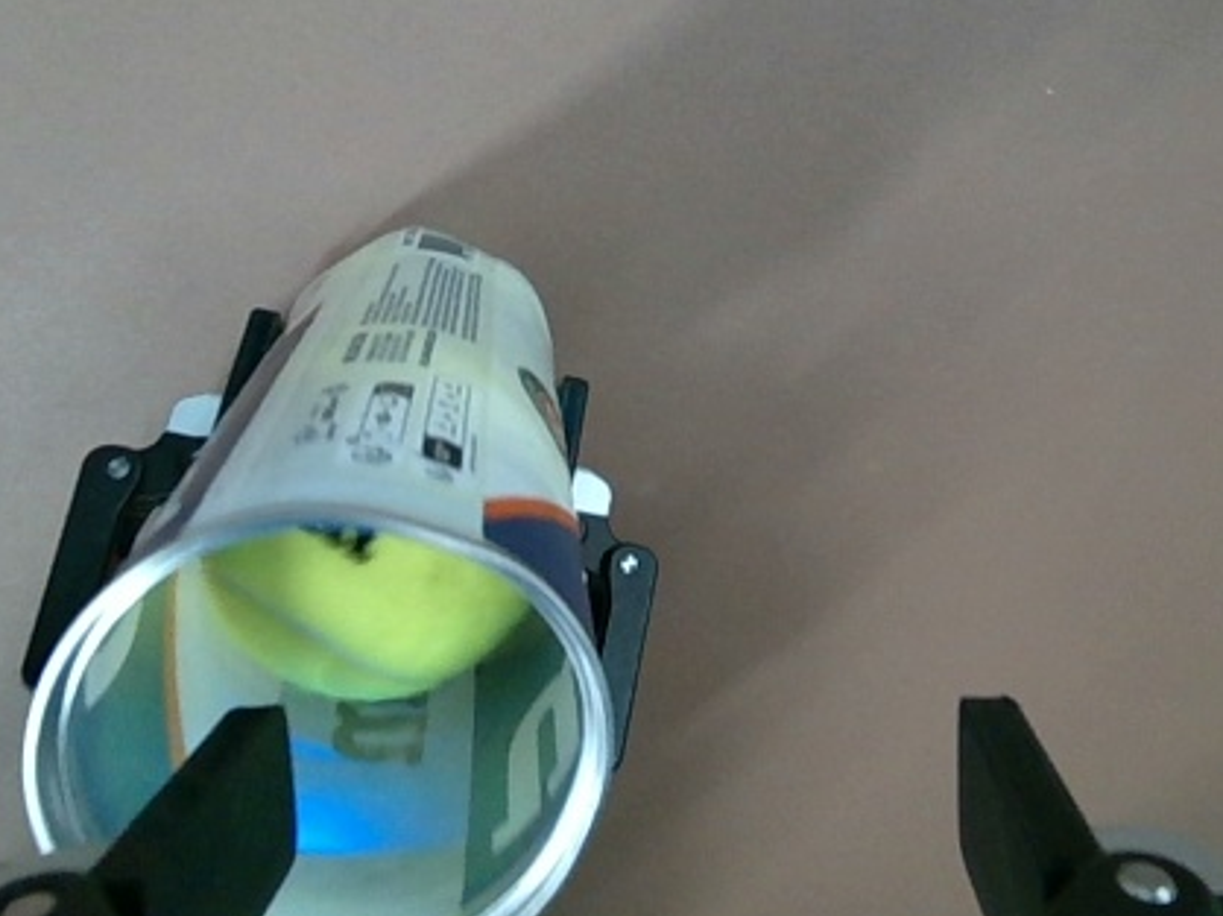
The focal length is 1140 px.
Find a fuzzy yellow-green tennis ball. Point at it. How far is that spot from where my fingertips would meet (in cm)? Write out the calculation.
Where the fingertips would meet: pixel (628, 721), depth ≈ 16.4 cm
Fuzzy yellow-green tennis ball: pixel (355, 613), depth ≈ 19.4 cm
Ahead = object depth - fingertip depth = 19.4 - 16.4 = 3.0 cm
Right of the fingertips ≈ -4.9 cm
Down from the fingertips ≈ -0.8 cm
Distance = √(ahead² + right² + down²) = √(3.0² + (-4.9)² + (-0.8)²) = 5.8 cm
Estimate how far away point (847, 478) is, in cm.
37.8
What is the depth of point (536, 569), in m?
0.158
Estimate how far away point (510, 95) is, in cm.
32.8
